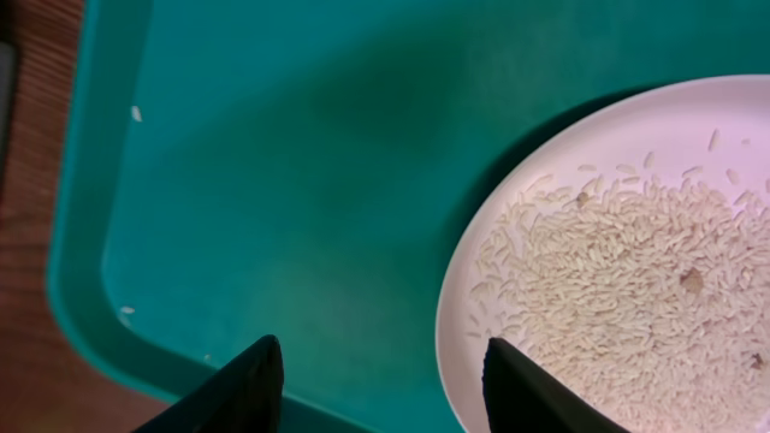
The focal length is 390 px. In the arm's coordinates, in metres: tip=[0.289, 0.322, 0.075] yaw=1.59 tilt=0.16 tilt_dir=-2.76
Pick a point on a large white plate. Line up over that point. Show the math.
Large white plate: pixel (664, 122)
Where the gripper would land: (392, 245)
Gap right in the image ~ 0.098 m
Gap up in the image ~ 0.053 m
Image right, in the arm's axes = (cos(yaw), sin(yaw)) = (cos(1.59), sin(1.59)) = (-0.019, 1.000)
Image up, in the arm's axes = (-sin(yaw), cos(yaw)) = (-1.000, -0.019)
Move = gap right * image right + gap up * image up = 0.098 * (-0.019, 1.000) + 0.053 * (-1.000, -0.019) = (-0.055, 0.097) m
Target = tip + move = (0.289, 0.322) + (-0.055, 0.097) = (0.234, 0.419) m
Distance to move = sqrt((-0.055)**2 + 0.097**2) = 0.112 m
Lined up before the move (within 0.02 m)? 0.112 >= 0.02, so no
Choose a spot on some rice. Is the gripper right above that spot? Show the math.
Rice: pixel (634, 295)
Where the gripper would land: (392, 245)
Gap right in the image ~ 0.098 m
Gap up in the image ~ -0.014 m
Image right, in the arm's axes = (cos(yaw), sin(yaw)) = (cos(1.59), sin(1.59)) = (-0.019, 1.000)
Image up, in the arm's axes = (-sin(yaw), cos(yaw)) = (-1.000, -0.019)
Move = gap right * image right + gap up * image up = 0.098 * (-0.019, 1.000) + (-0.014) * (-1.000, -0.019) = (0.012, 0.098) m
Target = tip + move = (0.289, 0.322) + (0.012, 0.098) = (0.301, 0.420) m
Distance to move = sqrt(0.012**2 + 0.098**2) = 0.099 m
Lined up (within 0.02 m)? 0.099 >= 0.02, so no
